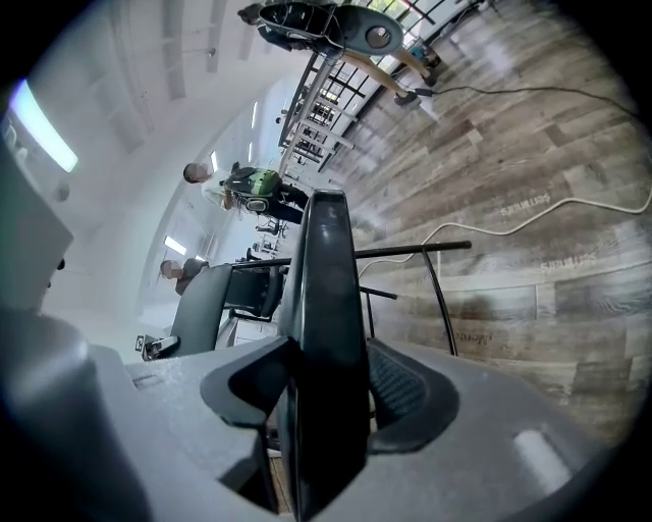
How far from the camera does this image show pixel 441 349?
40.4 centimetres

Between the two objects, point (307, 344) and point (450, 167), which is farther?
point (450, 167)

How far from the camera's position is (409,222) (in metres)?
0.684

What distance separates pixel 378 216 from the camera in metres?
0.915

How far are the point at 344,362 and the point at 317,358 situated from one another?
0.019 metres

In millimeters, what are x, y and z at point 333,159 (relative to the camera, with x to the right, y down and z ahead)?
(78, -1696, 2252)

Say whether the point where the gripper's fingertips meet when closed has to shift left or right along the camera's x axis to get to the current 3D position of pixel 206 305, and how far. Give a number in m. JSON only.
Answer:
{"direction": "left", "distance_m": 0.339}

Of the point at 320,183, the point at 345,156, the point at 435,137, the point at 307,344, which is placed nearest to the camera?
the point at 307,344

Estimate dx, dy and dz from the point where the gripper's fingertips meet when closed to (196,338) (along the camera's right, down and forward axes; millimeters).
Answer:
(-358, 158, 212)

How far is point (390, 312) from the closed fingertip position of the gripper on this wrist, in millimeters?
640

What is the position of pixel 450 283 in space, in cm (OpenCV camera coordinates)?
(42.0, 7.4, 44.6)

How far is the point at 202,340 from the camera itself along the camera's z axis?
319 mm

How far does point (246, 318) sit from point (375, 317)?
3.561ft

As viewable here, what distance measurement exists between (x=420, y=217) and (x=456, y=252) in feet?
0.813

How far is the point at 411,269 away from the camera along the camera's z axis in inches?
24.27

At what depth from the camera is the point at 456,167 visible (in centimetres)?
47.7

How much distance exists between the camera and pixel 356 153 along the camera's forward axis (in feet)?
4.914

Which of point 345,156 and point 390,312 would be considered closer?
point 390,312

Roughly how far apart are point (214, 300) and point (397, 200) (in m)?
0.941

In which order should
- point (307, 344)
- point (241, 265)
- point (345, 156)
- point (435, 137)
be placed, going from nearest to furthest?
point (307, 344)
point (241, 265)
point (435, 137)
point (345, 156)

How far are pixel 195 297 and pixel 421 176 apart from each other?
1.066 metres

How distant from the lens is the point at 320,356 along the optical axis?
95mm

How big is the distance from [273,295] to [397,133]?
158.6 centimetres

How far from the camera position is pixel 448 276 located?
1.508 feet

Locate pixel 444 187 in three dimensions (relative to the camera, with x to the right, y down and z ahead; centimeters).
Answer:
(49.8, -32.5, 53.0)

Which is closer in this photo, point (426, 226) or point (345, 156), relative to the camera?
point (426, 226)

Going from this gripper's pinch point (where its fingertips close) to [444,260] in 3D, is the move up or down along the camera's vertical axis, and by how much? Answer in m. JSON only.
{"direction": "up", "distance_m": 0.060}
